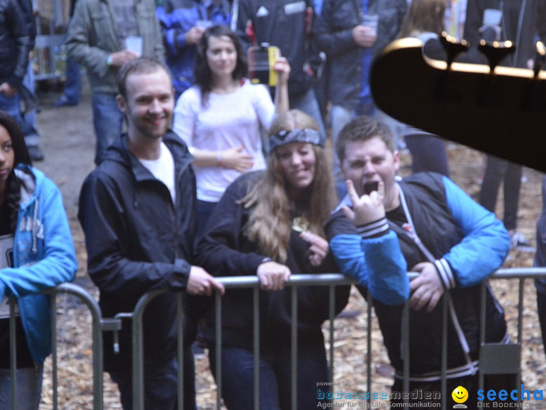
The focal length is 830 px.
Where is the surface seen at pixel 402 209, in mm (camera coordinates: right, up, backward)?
(559, -20, -3561)

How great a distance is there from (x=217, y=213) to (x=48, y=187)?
0.74 m

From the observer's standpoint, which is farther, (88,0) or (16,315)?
(88,0)

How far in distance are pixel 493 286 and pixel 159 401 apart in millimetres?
3315

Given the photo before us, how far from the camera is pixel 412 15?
5645 millimetres

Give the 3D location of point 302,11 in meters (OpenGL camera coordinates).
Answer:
(0.22, 1.47, -6.27)

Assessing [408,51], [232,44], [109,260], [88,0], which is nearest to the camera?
[408,51]

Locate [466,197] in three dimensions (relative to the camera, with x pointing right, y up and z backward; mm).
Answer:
(846, 33, -3603)

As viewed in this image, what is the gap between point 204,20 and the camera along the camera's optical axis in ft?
20.5

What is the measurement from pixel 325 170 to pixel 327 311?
651 mm

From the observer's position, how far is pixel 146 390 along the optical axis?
142 inches

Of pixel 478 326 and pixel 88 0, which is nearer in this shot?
pixel 478 326

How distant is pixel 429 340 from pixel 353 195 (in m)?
0.71

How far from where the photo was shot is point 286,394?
11.7 feet

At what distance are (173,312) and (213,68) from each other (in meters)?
1.77

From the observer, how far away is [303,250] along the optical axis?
359 cm

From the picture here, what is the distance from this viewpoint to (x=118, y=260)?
3.43m

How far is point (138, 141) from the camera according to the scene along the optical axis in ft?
12.0

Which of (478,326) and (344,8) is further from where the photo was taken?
(344,8)

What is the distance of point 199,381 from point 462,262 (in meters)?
2.13

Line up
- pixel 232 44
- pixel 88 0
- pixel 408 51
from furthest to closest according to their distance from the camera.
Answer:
pixel 88 0 > pixel 232 44 > pixel 408 51

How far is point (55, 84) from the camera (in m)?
7.67

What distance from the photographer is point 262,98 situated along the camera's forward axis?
483cm
